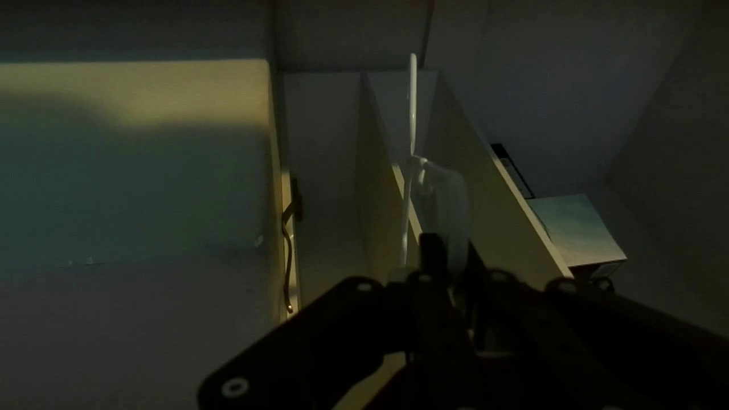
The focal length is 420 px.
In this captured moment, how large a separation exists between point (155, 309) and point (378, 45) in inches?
30.89

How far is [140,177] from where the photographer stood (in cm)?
31.7

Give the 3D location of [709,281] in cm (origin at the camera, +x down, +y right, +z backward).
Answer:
(18.5, 84.5, -103.2)

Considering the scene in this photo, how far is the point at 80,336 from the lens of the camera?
306 millimetres

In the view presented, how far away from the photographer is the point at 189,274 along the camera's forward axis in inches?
11.34

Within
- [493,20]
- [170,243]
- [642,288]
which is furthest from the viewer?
[642,288]

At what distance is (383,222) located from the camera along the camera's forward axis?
815 millimetres

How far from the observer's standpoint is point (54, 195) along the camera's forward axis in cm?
29.7

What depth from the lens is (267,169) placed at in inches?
13.90

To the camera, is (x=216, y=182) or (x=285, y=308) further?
(x=285, y=308)

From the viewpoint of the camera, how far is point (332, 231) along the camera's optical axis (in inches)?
43.74

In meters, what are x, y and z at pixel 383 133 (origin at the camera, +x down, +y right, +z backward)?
(-0.136, 0.030, -0.775)

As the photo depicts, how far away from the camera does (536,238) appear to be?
619 millimetres

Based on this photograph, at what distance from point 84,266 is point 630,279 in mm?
1190

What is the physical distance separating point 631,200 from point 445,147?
684 millimetres

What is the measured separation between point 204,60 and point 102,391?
0.330 m

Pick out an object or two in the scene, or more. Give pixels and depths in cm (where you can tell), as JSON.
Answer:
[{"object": "slim whitish coat hanger", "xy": [413, 105]}, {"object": "board", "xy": [379, 222], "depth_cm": 85.3}, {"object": "box", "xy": [574, 228], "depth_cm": 63.3}, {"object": "dark curved strip", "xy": [289, 258]}]

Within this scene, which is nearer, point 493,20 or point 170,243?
point 170,243
